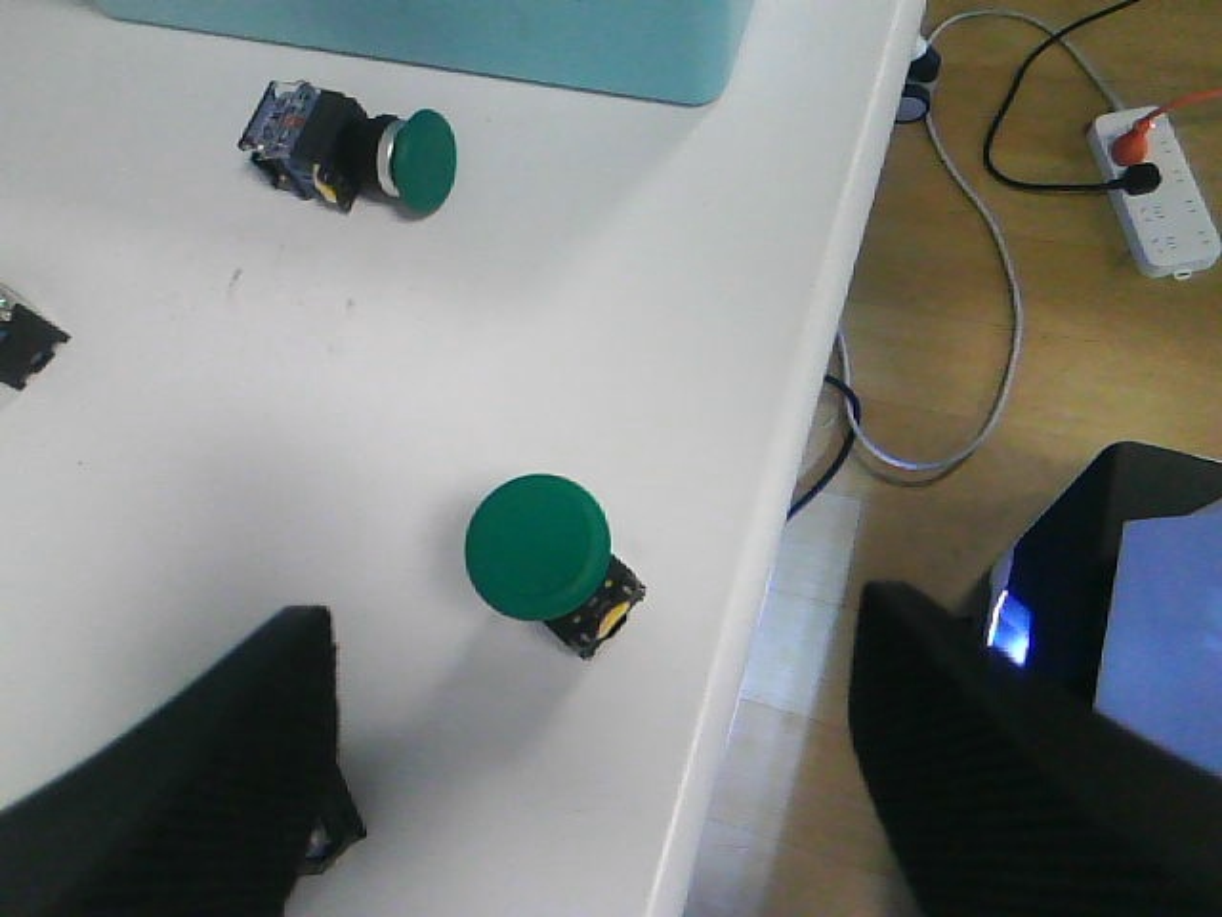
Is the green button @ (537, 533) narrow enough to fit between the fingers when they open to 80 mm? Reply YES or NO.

YES.

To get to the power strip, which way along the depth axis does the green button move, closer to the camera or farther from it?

Farther.

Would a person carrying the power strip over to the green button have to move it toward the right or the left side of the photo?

Left.

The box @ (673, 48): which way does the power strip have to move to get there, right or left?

Left.

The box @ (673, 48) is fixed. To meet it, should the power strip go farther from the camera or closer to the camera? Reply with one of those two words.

Closer.

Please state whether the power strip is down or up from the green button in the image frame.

Up.

